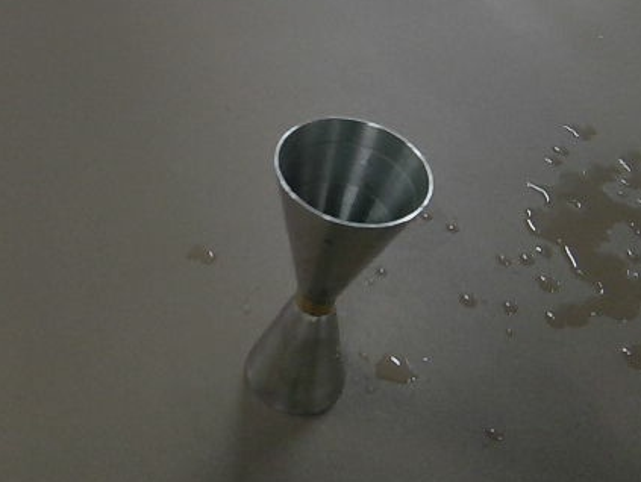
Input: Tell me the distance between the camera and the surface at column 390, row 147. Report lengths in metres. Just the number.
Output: 0.224
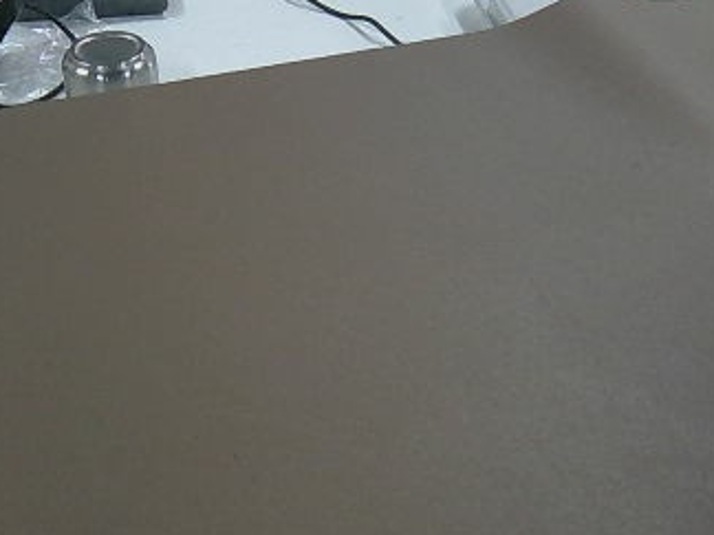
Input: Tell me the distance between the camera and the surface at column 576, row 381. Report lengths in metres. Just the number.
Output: 0.327
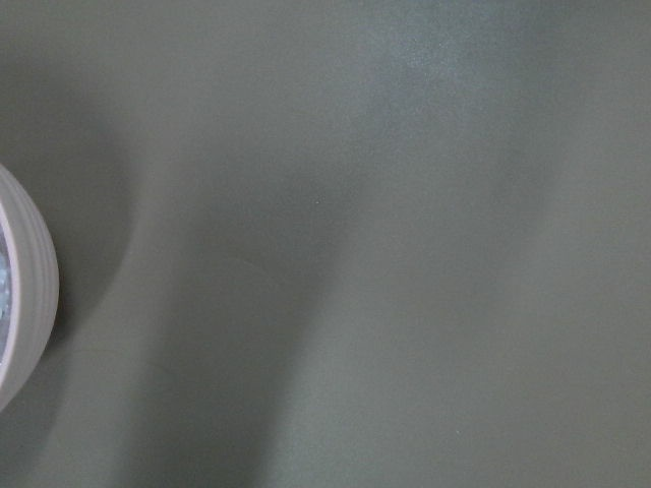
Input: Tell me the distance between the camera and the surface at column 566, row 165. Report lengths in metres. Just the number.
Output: 0.306
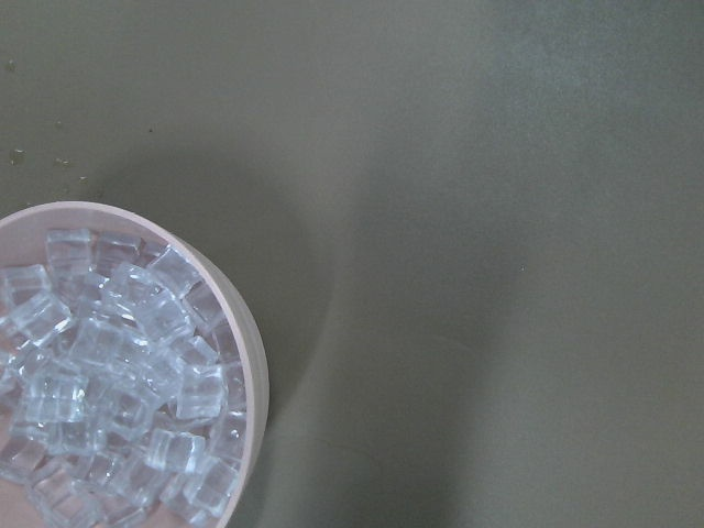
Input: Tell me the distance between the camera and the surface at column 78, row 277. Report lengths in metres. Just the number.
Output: 0.294
